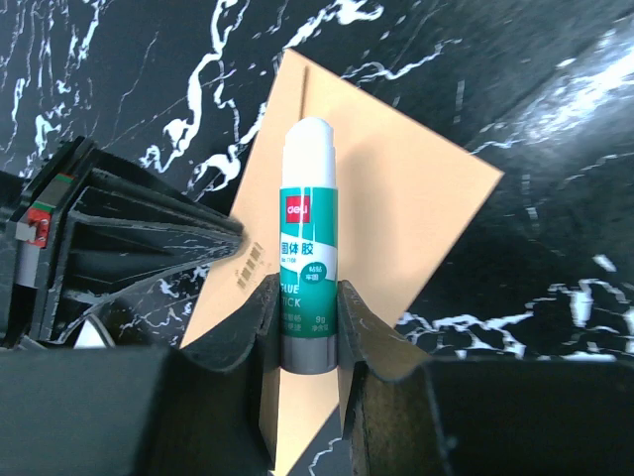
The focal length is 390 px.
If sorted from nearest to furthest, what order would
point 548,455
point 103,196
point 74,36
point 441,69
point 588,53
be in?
1. point 548,455
2. point 588,53
3. point 441,69
4. point 103,196
5. point 74,36

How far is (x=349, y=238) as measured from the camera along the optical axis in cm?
17.7

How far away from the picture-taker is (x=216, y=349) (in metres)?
0.081

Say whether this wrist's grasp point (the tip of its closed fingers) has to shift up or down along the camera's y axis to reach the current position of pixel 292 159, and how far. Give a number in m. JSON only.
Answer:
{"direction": "up", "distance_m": 0.046}

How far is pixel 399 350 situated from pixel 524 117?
97mm

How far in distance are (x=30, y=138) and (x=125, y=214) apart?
0.910ft

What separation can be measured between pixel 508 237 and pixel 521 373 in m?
0.119

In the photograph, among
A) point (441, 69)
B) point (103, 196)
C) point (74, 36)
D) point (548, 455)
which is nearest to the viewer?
point (548, 455)

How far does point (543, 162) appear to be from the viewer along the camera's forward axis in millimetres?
130

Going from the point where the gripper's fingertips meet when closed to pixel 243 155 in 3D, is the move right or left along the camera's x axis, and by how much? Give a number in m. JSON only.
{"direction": "left", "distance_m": 0.039}

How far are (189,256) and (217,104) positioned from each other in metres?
0.085

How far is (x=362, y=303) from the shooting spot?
0.118 metres

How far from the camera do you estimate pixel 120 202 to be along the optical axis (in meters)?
0.178

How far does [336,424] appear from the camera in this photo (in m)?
0.204

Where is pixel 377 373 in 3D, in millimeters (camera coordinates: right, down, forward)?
(10, 22, 63)

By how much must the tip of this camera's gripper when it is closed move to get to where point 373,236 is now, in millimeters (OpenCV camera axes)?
(26, -21, 21)

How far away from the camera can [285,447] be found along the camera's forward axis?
0.229 m

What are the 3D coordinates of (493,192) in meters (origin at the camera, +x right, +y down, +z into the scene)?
(0.064, -0.018, 0.140)

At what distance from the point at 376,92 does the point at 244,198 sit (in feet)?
0.301

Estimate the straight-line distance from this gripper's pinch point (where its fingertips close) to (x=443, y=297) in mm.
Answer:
54

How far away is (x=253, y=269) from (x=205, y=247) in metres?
0.030

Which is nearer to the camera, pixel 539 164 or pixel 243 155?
pixel 539 164

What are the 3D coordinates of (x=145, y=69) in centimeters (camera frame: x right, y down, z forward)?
(-11.1, -10.9, 24.4)

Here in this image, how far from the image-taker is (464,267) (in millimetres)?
151

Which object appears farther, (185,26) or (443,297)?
(185,26)

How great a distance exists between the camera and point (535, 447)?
2.9cm
